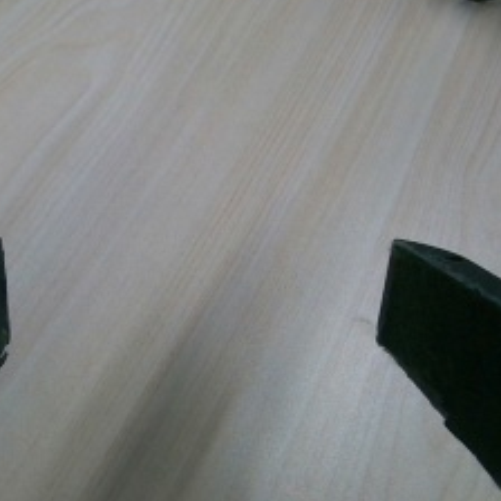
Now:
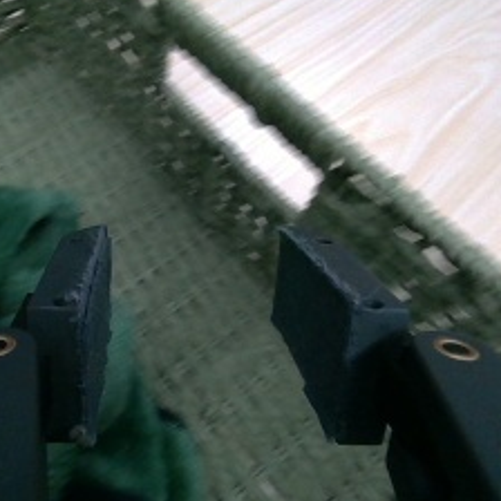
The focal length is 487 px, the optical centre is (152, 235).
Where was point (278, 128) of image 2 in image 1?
out of view
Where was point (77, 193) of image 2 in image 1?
out of view
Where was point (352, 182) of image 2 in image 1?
moved
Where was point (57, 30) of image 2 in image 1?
out of view
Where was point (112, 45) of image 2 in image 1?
out of view
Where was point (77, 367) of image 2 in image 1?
on the gripper
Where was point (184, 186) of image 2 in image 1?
out of view
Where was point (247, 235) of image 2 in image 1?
out of view
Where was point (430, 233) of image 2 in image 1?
moved
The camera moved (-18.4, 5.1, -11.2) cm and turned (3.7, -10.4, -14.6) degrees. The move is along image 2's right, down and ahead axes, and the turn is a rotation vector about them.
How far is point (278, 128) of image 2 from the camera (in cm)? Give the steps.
In image 1: out of view, so can't triangulate
Depth ≈ 15.3 cm
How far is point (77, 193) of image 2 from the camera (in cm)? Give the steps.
In image 1: out of view, so can't triangulate
Depth ≈ 26.4 cm
